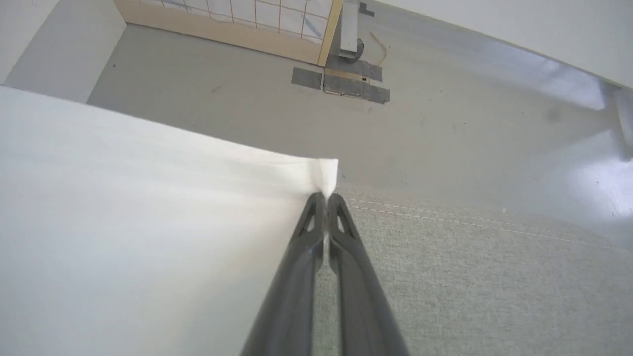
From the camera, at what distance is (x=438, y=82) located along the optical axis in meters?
0.654

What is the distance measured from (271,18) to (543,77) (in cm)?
87.7

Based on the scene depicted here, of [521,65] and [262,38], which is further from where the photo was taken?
[521,65]

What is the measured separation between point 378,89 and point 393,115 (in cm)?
8.0

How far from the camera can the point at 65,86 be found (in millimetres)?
420

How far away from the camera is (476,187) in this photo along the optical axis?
57.1cm

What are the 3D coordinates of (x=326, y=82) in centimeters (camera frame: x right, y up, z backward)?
(2.8, 22.8, -58.3)

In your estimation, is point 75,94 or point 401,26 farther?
point 401,26

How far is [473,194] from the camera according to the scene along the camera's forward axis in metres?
0.563

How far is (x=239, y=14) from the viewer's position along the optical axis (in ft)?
1.594

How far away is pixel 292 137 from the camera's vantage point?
529 millimetres

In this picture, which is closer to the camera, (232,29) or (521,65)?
(232,29)

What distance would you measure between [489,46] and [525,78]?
15.4 cm

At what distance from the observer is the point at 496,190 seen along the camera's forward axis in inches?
22.78

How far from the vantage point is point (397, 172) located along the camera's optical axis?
0.545 metres

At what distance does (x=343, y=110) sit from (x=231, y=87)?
0.855 feet

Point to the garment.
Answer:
[123,222]

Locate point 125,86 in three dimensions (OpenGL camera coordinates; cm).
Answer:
(-40.3, 19.3, -50.2)
